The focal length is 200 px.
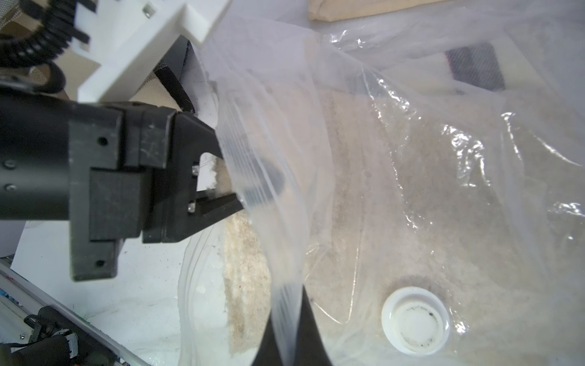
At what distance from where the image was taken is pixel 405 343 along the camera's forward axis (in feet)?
0.600

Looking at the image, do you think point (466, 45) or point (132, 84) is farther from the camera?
point (466, 45)

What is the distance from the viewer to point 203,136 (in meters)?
0.120

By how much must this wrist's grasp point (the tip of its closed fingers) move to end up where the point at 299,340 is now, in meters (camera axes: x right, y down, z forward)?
(0.003, -0.005, -0.032)

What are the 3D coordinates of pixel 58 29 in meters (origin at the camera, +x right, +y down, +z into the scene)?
(-0.105, -0.064, 0.093)

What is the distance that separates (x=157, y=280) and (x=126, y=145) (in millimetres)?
330

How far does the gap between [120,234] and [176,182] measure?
33 mm

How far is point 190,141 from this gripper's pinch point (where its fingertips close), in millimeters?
92

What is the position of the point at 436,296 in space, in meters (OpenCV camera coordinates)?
(0.132, 0.096, 0.184)

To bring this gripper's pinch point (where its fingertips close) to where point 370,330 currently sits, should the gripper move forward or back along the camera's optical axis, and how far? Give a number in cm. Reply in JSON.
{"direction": "forward", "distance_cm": 10.6}

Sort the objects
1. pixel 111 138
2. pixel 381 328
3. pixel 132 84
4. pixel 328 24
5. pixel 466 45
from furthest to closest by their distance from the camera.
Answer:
pixel 328 24, pixel 466 45, pixel 381 328, pixel 132 84, pixel 111 138

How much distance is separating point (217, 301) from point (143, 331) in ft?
0.459

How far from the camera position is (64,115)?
0.089 metres

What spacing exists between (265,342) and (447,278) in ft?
0.644

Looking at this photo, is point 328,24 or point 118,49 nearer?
point 118,49

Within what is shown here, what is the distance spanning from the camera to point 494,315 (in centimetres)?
17.3

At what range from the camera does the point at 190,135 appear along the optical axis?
0.114 meters

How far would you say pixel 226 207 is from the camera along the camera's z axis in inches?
5.66

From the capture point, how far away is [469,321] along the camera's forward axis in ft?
0.582

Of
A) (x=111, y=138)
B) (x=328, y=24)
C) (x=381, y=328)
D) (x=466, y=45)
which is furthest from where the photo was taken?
(x=328, y=24)

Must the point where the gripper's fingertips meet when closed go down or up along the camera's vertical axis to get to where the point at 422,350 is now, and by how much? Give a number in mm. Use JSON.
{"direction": "down", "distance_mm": 87}

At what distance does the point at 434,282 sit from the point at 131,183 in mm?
238

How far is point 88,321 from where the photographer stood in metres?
0.357

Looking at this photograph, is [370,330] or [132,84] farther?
[370,330]

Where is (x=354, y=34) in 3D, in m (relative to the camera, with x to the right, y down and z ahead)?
(0.098, -0.205, 0.308)

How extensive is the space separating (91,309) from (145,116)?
1.507 feet

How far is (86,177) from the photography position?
7.8cm
